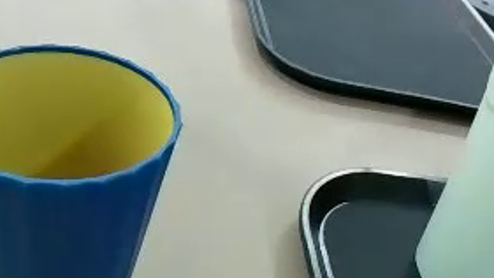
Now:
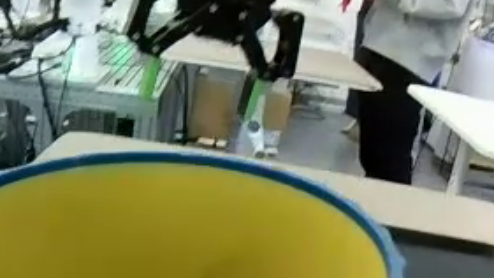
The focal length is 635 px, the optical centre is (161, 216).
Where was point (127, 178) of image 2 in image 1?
moved
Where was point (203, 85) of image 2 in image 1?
out of view
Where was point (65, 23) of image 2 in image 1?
out of view
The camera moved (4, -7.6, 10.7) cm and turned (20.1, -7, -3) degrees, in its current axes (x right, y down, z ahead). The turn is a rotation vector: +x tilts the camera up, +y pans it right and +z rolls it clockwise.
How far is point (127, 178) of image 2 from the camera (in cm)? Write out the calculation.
Match in image 1: it moved, so can't triangulate
Estimated depth ≈ 11.9 cm
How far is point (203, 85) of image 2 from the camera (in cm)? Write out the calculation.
Match in image 1: out of view, so can't triangulate
Estimated depth ≈ 347.8 cm
